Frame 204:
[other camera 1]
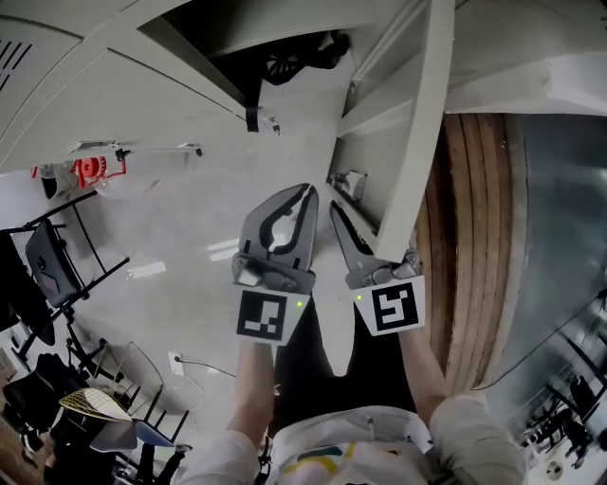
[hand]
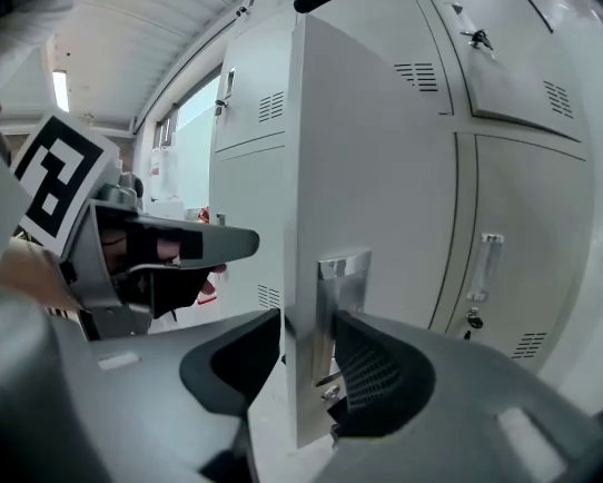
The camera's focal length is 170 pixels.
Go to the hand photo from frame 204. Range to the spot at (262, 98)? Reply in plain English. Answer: Close to 30.6cm.
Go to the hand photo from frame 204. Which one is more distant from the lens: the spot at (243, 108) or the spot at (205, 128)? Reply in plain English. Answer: The spot at (205, 128) is further away.
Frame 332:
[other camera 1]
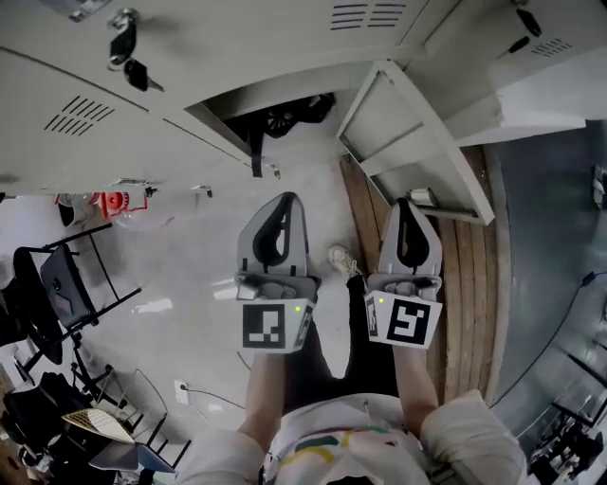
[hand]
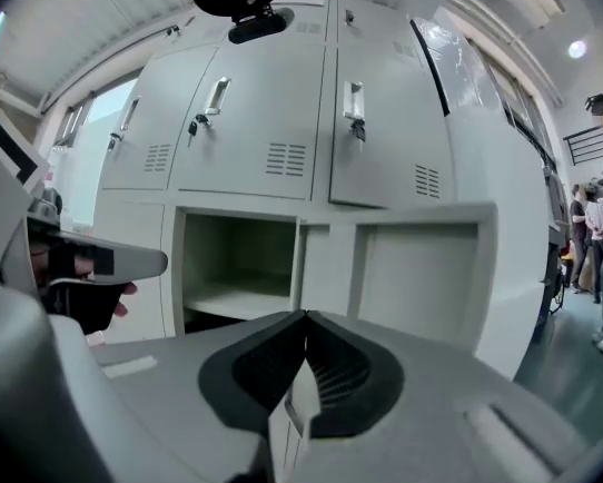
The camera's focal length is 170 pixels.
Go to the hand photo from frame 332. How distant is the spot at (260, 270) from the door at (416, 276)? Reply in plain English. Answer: Somewhere around 64.2cm.
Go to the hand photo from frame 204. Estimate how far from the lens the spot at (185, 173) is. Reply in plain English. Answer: 192.9cm from the camera.
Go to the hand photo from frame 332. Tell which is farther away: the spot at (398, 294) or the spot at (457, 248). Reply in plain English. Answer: The more distant is the spot at (398, 294).
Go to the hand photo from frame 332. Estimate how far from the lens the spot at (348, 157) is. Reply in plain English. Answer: It's about 27.2cm away.
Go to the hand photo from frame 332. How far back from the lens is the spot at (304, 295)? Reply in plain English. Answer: Looks like 27.9cm.
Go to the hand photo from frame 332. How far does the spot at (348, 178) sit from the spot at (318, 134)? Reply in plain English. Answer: Looks like 10.2cm.
